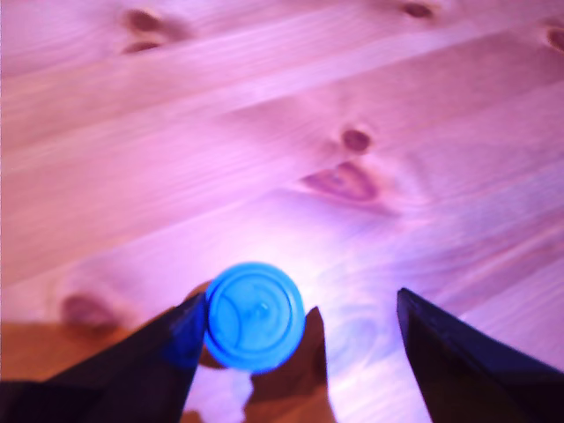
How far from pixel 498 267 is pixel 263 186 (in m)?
0.128

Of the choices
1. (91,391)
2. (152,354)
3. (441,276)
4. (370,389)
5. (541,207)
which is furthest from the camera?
(541,207)

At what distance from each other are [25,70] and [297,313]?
17.6 cm

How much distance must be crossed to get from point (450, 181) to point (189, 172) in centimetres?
13.9

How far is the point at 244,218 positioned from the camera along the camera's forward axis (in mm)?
190

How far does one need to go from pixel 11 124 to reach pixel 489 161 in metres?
0.247

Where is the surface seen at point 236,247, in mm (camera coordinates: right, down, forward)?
(-22, 15, 185)

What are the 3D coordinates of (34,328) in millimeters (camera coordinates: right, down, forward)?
(-100, 45, 159)

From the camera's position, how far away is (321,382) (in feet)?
0.566

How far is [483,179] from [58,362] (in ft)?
0.734

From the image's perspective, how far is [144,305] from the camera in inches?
6.67

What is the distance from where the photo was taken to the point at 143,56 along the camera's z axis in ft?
0.682

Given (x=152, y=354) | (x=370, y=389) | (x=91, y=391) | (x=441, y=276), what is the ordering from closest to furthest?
(x=91, y=391) < (x=152, y=354) < (x=370, y=389) < (x=441, y=276)

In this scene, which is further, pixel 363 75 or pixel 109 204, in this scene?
pixel 363 75

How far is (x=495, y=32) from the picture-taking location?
0.262m

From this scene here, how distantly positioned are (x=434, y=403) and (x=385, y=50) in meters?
0.202

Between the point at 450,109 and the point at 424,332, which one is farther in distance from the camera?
the point at 450,109

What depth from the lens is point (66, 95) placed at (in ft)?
0.635

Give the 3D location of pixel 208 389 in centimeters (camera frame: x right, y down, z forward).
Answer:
(-3.1, 7.2, 16.4)

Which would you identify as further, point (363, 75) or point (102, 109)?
point (363, 75)

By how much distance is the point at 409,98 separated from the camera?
0.759ft

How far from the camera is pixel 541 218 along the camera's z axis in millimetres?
221

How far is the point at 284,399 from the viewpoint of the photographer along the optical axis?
0.168m
